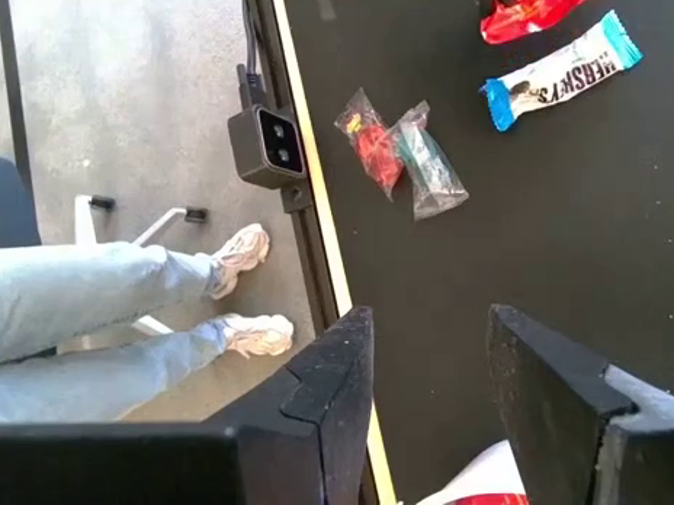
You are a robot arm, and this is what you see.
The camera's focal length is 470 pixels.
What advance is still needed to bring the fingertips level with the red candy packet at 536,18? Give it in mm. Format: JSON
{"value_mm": 210}
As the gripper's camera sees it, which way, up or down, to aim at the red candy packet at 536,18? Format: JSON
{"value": "up"}
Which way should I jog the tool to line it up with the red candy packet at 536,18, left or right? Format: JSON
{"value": "right"}
